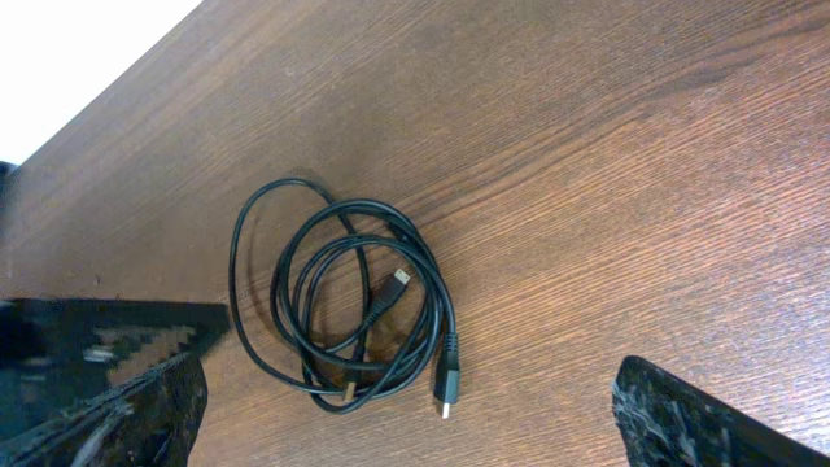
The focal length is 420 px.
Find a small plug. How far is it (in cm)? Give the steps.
Location: (448, 374)
Edges: (443, 416), (453, 334)
Size in pixels = √((453 − 443)² + (416 − 334)²) = 83 px
Physical size ≈ 5.5 cm
Depth = focal length × physical size / size in pixels = 420 × 5.5 / 83 = 27.8 cm
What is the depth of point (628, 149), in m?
0.264
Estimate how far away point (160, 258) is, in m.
0.447
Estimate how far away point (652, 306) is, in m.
0.239
